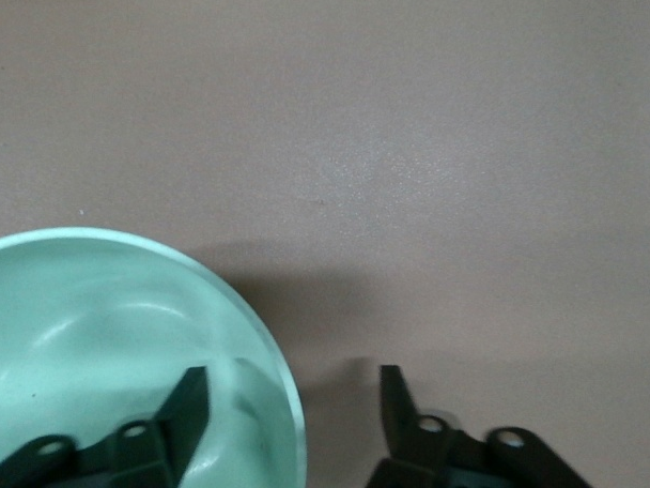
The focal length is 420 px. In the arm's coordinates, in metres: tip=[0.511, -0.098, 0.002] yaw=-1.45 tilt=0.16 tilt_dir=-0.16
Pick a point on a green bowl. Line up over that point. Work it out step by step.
Green bowl: pixel (94, 338)
Where the gripper would land: (294, 383)
Offset right in the picture ≈ -0.075 m
Offset up in the picture ≈ 0.020 m
Picture right, in the arm's axes = (cos(yaw), sin(yaw)) = (cos(-1.45), sin(-1.45)) = (0.121, -0.993)
Picture up, in the arm's axes = (-sin(yaw), cos(yaw)) = (0.993, 0.121)
Move = offset right × picture right + offset up × picture up = -0.075 × (0.121, -0.993) + 0.020 × (0.993, 0.121) = (0.011, 0.077) m
Goal = tip + move = (0.511, -0.098) + (0.011, 0.077) = (0.522, -0.021) m
Distance to move = √(0.011² + 0.077²) = 0.078 m
Already lined up (within 0.02 m)? 0.078 ≥ 0.02, so no
